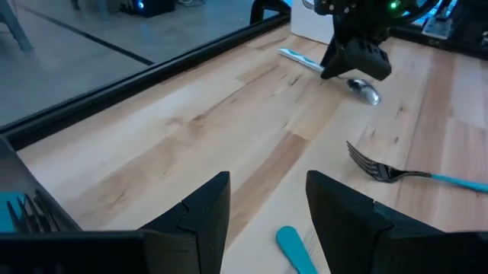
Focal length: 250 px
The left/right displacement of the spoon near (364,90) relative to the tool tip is 0.16 meters right.
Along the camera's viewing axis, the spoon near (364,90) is 0.37 meters out.
